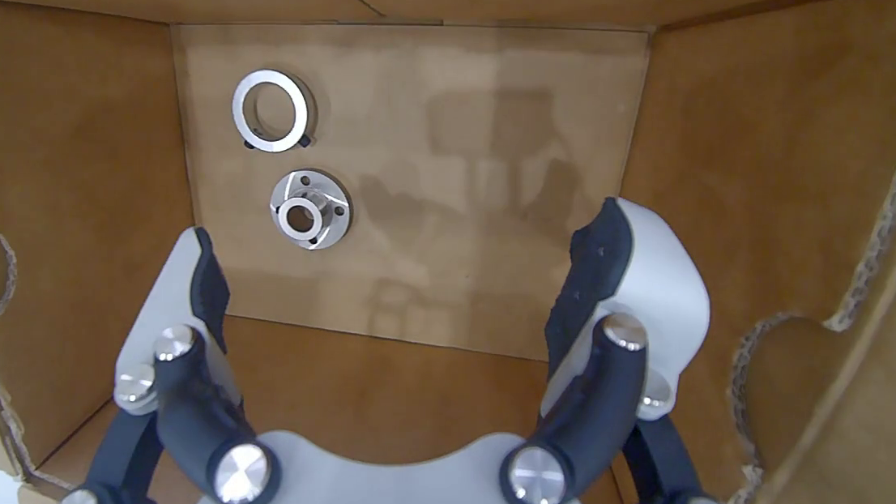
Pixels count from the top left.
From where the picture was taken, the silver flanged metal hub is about twenty-five centimetres away.
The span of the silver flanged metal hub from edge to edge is six centimetres.
